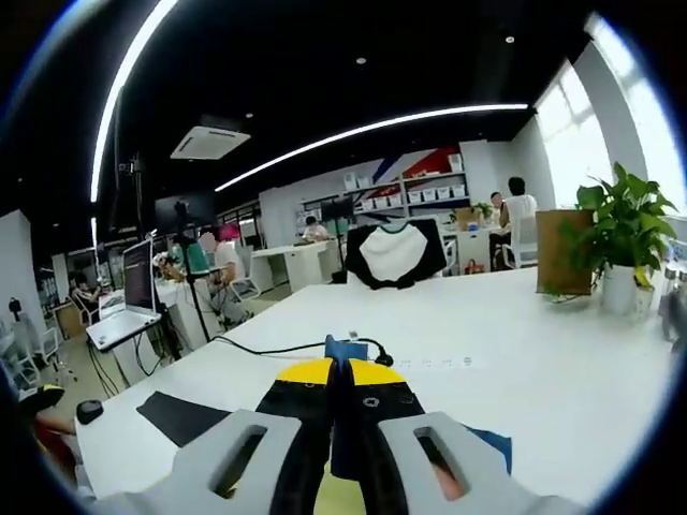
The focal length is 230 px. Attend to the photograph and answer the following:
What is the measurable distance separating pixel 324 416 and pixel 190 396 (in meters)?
0.478

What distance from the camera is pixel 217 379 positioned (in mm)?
402

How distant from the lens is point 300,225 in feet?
19.143

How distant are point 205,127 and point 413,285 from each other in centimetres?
283.6

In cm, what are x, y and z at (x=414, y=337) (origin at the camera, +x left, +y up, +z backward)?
(-17.3, -18.9, -48.7)

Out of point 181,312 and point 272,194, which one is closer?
point 181,312

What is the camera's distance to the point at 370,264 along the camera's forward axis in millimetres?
1037

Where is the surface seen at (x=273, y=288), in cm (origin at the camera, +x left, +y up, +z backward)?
(133.7, -62.1, -430.6)

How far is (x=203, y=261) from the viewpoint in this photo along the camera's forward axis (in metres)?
1.628

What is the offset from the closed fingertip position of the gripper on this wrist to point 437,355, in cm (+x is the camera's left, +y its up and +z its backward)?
(-18.2, -14.4, -26.7)

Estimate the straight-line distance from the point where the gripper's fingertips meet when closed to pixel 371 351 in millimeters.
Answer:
375

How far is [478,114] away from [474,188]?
1.595m

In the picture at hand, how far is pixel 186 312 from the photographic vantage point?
5.501ft

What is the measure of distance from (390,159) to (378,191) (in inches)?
33.38

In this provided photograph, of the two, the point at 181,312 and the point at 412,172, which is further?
the point at 412,172

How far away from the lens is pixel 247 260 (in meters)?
2.306

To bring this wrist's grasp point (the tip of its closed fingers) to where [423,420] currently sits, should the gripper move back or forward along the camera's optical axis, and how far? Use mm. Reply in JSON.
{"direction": "back", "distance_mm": 75}

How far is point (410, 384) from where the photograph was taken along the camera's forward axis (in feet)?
1.087

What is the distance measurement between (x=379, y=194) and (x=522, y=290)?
4771 mm

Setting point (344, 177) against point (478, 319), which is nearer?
point (478, 319)

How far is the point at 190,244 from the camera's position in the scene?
1.584m

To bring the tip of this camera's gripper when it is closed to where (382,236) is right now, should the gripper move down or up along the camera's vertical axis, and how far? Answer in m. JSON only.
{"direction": "up", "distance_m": 0.152}

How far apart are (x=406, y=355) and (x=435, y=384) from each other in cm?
11.3

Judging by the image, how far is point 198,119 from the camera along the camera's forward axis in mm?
1901

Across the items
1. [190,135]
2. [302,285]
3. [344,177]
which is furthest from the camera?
[344,177]

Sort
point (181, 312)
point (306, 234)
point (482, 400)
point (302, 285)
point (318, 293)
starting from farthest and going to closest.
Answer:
point (306, 234) → point (302, 285) → point (181, 312) → point (318, 293) → point (482, 400)

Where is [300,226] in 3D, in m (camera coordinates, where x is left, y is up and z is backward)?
(1.072, 0.778, -5.838)
